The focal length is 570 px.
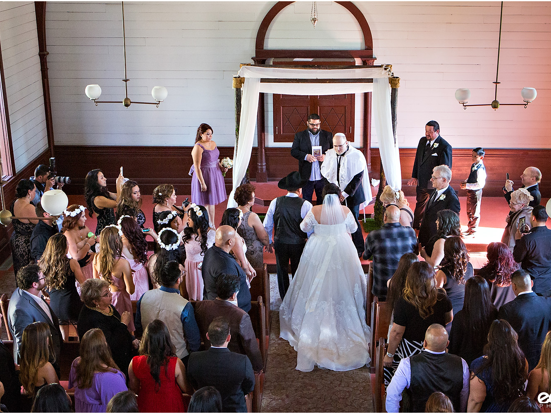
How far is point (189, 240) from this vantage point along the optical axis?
5.38 m

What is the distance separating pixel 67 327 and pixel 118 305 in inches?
19.0

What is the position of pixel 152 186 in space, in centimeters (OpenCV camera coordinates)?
(-223, -37, 1046)

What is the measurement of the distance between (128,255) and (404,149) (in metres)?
6.28

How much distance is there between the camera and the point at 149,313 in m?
4.22

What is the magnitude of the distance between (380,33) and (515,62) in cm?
232

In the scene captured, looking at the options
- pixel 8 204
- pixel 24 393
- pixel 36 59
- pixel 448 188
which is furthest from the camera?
pixel 36 59

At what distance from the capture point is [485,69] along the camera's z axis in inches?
383

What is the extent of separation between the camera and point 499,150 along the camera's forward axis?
32.8ft

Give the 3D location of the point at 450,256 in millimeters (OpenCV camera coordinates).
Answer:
(1381, 394, 4515)

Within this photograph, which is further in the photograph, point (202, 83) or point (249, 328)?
point (202, 83)

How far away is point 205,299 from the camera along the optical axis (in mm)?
5045

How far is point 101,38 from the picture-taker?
9.76 meters

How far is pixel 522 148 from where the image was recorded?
1001 cm

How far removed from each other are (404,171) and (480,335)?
6416 millimetres

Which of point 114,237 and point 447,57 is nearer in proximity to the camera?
point 114,237

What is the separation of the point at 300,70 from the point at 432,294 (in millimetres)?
4290

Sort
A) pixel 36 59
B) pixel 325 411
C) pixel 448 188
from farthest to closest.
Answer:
pixel 36 59 → pixel 448 188 → pixel 325 411

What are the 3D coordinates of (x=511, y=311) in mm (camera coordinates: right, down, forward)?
(1678, 741, 4065)

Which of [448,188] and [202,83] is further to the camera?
[202,83]

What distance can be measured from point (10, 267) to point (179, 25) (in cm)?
480

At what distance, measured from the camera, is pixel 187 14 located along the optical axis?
9.71 metres

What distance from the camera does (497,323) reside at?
3.49 metres
